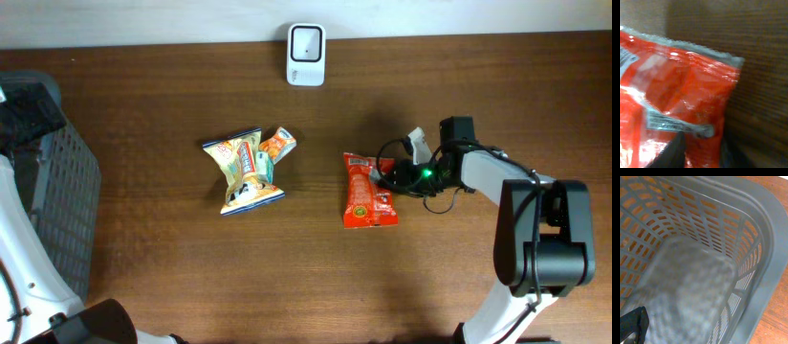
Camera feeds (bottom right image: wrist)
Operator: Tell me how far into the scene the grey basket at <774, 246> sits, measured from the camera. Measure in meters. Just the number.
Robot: 0.135
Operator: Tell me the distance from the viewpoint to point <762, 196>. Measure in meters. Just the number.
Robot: 0.148
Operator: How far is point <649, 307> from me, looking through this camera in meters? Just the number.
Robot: 0.412
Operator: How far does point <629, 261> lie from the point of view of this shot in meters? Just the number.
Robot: 0.368
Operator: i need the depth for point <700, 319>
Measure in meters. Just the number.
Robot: 0.378
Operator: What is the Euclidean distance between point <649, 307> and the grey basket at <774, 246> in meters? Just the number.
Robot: 0.371
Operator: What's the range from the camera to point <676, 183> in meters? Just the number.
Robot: 0.205
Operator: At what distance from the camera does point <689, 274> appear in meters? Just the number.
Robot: 0.410
